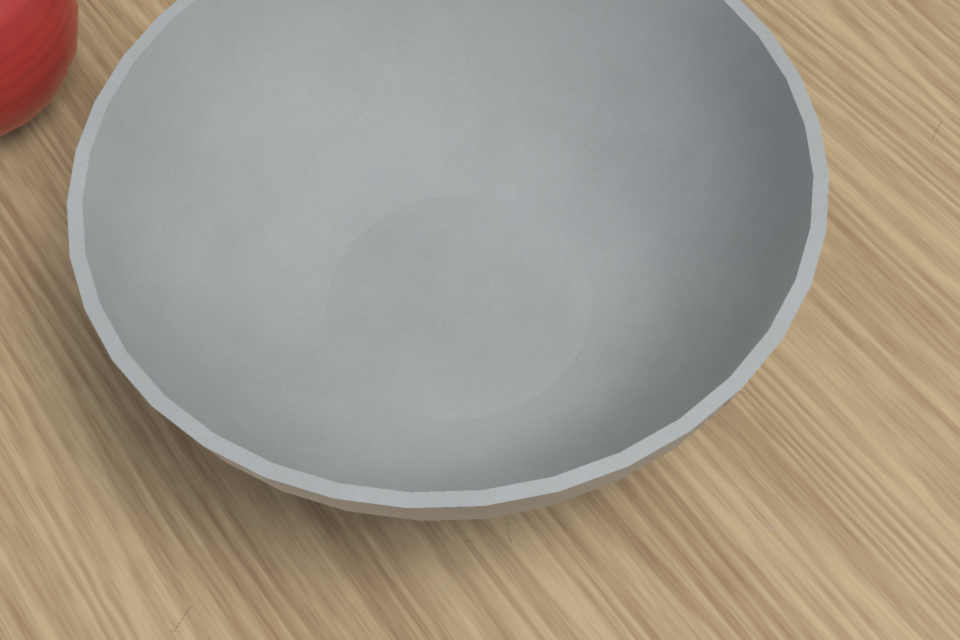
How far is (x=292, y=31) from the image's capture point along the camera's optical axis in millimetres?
343

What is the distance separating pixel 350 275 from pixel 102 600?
90 mm

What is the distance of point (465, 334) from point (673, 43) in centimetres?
7.9

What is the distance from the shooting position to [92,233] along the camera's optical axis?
0.970 ft

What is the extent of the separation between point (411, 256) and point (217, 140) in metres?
0.051

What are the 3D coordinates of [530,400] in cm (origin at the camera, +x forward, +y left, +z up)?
(32.5, -1.1, -1.7)

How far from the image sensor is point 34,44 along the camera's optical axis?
0.345 meters

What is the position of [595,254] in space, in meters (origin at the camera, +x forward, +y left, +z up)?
(0.344, -0.026, 0.015)

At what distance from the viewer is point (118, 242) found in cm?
30.6

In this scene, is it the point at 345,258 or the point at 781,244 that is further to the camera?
the point at 345,258

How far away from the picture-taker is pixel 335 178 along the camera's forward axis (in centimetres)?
35.4

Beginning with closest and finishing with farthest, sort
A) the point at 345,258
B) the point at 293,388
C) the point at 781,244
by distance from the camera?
the point at 781,244 < the point at 293,388 < the point at 345,258

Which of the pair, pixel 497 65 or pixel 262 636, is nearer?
pixel 262 636

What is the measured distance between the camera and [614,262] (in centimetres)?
34.2

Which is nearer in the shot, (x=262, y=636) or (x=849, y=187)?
(x=262, y=636)

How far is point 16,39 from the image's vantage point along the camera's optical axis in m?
0.341

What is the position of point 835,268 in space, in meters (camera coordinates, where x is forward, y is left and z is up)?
(0.345, -0.081, 0.012)

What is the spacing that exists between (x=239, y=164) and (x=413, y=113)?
0.044 metres

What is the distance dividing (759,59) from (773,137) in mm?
17

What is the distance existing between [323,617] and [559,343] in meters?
0.079

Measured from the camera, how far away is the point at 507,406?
0.325 m

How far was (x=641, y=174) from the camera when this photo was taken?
1.128 feet

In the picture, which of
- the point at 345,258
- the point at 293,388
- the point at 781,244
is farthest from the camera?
the point at 345,258
